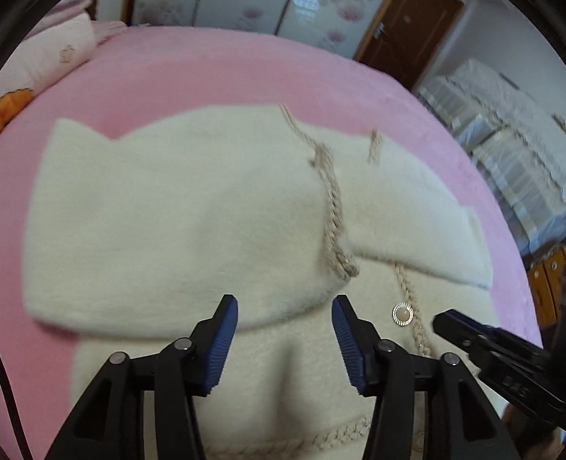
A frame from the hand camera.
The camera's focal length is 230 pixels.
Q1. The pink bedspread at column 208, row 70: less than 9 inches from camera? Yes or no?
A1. no

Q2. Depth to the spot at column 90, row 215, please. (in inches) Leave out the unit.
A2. 6.3

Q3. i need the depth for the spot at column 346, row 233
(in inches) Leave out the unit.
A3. 9.1

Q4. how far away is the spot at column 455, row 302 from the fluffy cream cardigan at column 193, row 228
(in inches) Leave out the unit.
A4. 12.6

